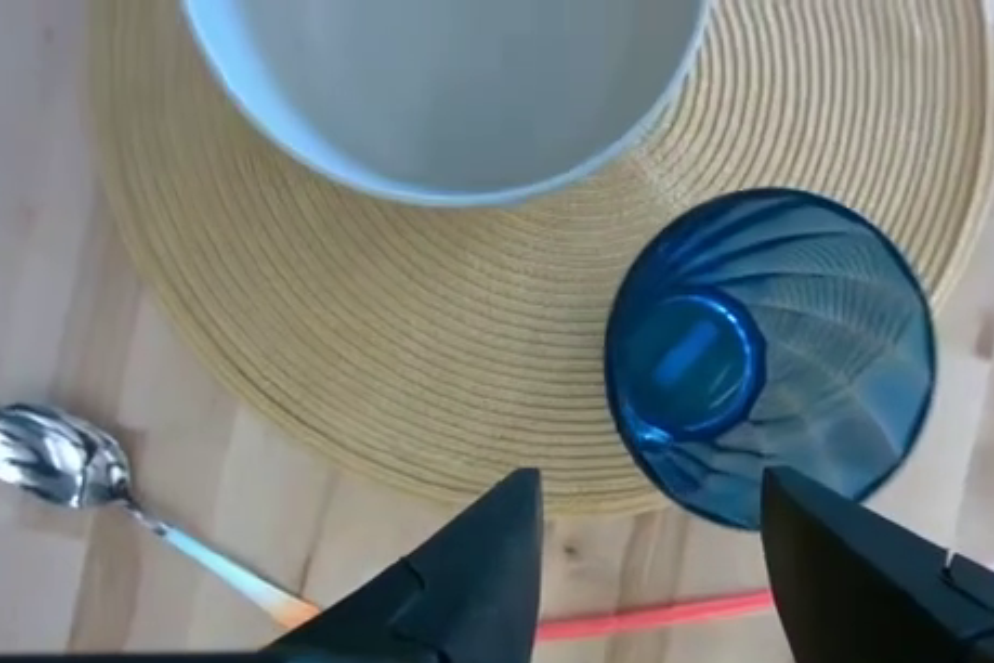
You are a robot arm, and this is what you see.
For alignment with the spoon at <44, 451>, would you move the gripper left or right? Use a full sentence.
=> The spoon at <44, 451> is positioned to the gripper's left.
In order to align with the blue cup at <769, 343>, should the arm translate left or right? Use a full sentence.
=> The blue cup at <769, 343> is positioned to the gripper's right.
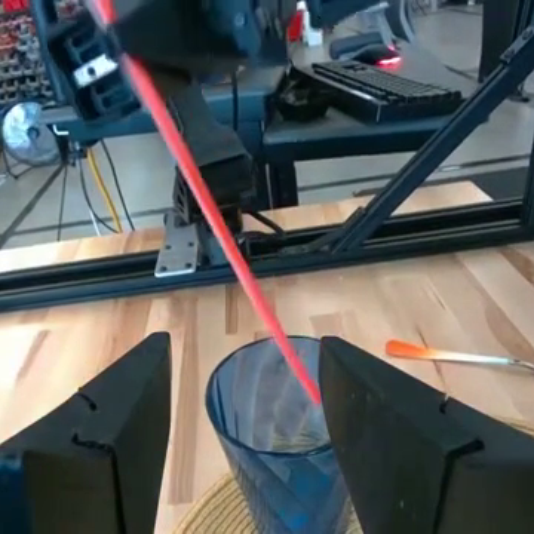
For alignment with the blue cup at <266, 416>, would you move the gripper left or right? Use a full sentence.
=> The blue cup at <266, 416> is positioned to the gripper's right.
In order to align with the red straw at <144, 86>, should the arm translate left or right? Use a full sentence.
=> The red straw at <144, 86> is positioned to the gripper's left.
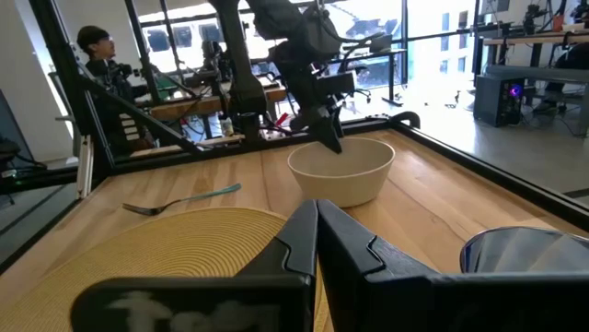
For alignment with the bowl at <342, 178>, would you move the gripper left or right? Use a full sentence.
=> The bowl at <342, 178> is positioned to the gripper's right.
